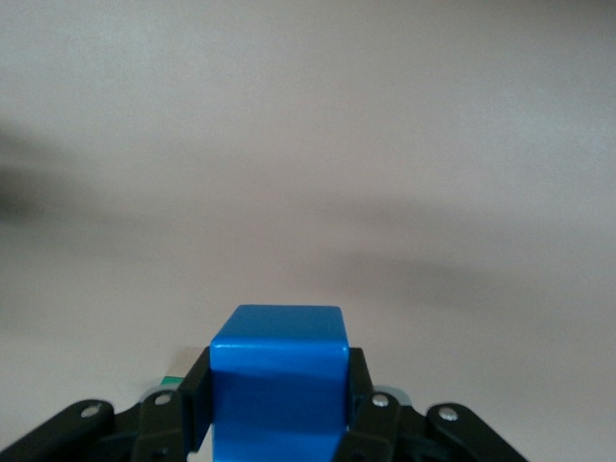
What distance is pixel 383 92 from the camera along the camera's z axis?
0.429m

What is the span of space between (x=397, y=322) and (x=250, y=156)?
0.982ft

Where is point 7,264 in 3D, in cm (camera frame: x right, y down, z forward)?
(-39.2, 4.1, 47.7)

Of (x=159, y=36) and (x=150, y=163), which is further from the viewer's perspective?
(x=150, y=163)

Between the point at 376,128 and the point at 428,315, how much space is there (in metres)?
0.264

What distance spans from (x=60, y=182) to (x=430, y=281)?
486 millimetres

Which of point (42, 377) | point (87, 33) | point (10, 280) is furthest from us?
point (42, 377)

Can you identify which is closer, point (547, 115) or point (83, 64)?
point (83, 64)

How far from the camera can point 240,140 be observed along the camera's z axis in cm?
44.1

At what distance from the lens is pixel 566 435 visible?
58.5 centimetres

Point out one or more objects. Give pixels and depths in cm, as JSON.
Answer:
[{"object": "blue block", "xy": [277, 380], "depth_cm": 13.3}]

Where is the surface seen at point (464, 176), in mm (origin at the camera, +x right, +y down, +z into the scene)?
(191, -69, 460)

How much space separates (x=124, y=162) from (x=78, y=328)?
24.5cm

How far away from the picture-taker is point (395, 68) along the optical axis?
1.385ft

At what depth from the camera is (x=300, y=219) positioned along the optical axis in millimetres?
471

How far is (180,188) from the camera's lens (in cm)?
45.5

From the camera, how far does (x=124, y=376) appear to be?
20.91 inches

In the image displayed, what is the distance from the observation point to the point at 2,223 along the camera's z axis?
0.462 metres
